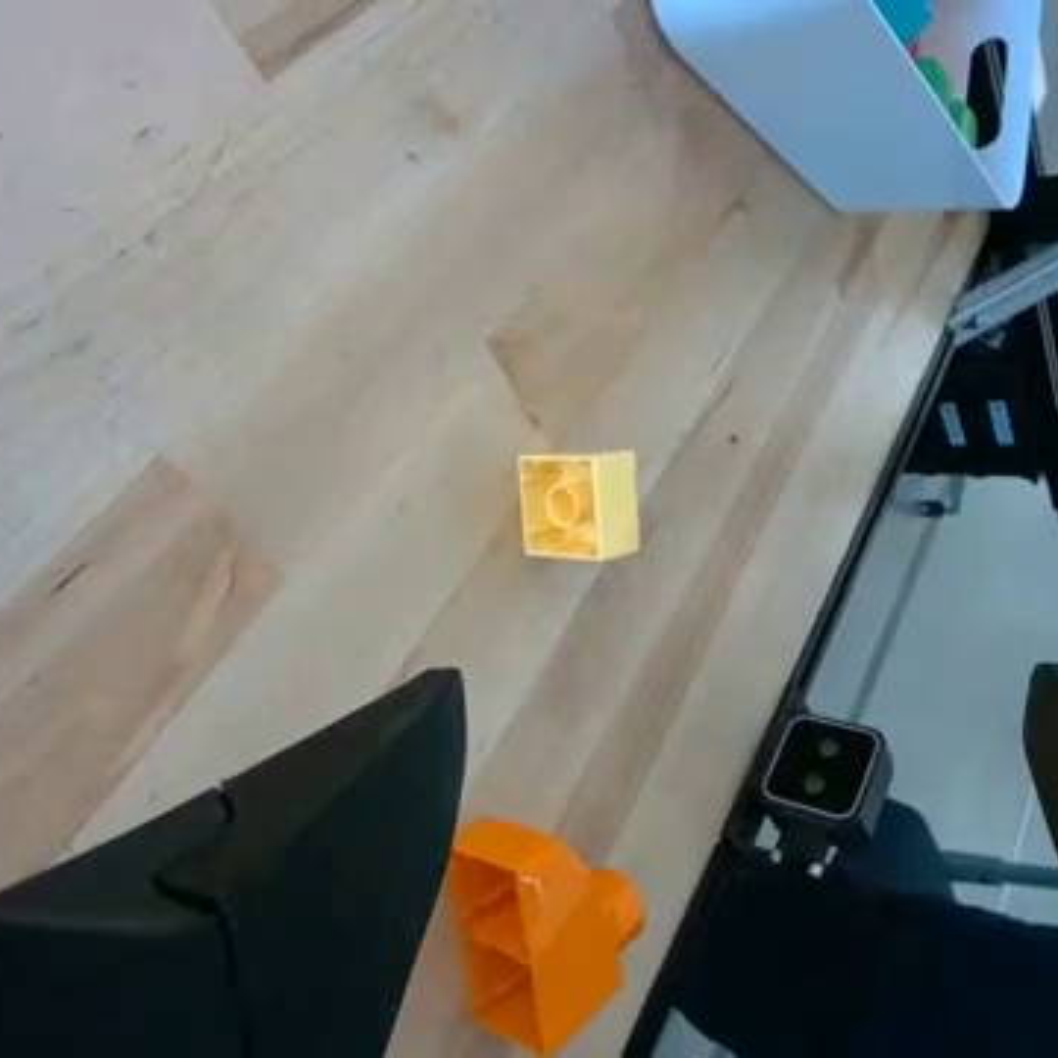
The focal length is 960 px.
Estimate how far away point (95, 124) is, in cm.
19.5
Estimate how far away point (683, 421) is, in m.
0.37
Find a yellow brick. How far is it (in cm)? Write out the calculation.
Pixel: (577, 501)
Endpoints: (518, 509), (639, 505)
Apparent size = √((639 − 518)² + (509 − 505)²) = 121 px
Real size ≈ 3.9 cm
Distance = focal length × real size / apparent size = 960 × 3.9 / 121 = 30.9 cm
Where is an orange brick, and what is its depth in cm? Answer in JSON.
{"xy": [539, 918], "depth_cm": 27.1}
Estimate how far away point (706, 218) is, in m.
0.37
